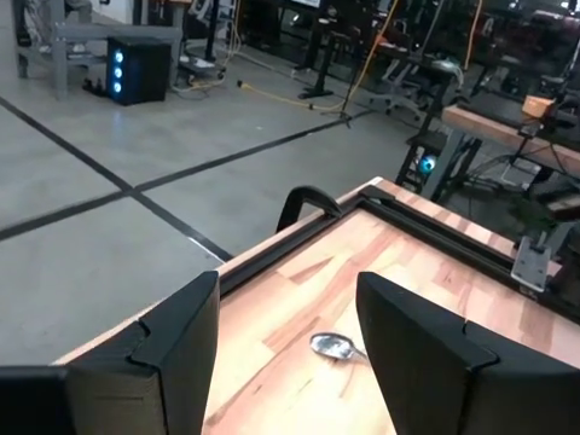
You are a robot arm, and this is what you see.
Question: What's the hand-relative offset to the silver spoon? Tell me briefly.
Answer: You'd move 84 mm to the right, 236 mm down and 284 mm forward.

